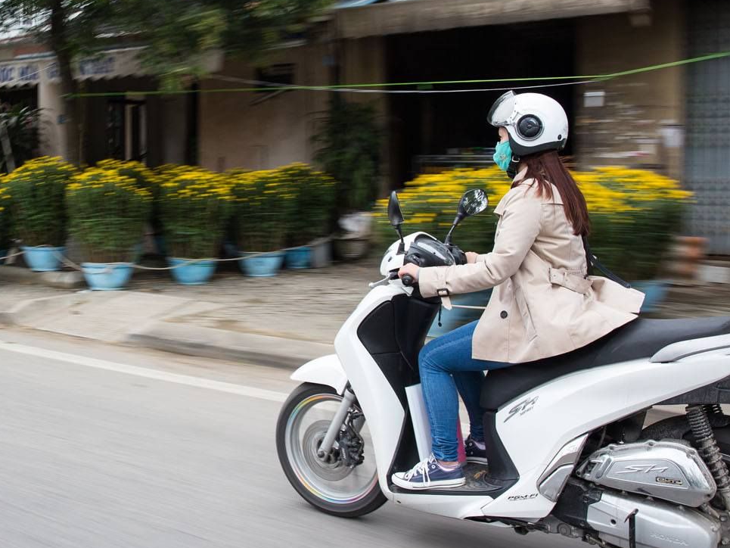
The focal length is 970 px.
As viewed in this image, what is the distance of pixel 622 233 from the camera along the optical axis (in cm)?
736

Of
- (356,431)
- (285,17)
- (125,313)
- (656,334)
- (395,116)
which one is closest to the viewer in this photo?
(656,334)

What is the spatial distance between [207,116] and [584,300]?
1224 cm

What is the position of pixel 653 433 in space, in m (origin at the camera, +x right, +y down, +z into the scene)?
(1.00, 0.55, 3.40)

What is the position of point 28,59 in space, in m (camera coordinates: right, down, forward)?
(-5.04, -3.22, 14.39)

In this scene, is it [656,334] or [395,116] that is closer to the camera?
[656,334]

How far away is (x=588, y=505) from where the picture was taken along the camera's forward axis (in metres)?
3.41

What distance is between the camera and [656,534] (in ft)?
10.7

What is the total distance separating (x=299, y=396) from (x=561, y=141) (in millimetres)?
1610

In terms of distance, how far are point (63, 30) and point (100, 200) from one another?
2848mm

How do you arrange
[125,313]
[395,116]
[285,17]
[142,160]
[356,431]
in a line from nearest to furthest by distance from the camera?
[356,431]
[125,313]
[285,17]
[395,116]
[142,160]

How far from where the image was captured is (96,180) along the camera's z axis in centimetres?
1043

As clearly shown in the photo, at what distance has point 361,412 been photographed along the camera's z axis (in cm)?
412

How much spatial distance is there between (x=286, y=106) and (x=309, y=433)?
10.3 meters

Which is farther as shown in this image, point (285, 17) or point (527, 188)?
point (285, 17)

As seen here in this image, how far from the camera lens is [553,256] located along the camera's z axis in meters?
3.56

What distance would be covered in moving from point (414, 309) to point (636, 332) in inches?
37.8

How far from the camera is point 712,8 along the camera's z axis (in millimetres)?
10503

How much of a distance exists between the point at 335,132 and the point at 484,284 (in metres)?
9.48

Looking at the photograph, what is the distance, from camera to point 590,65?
11526 mm

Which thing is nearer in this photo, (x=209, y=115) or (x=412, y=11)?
(x=412, y=11)

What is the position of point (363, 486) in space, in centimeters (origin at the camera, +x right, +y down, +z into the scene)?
(-1, 93, 423)

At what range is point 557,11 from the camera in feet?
32.9
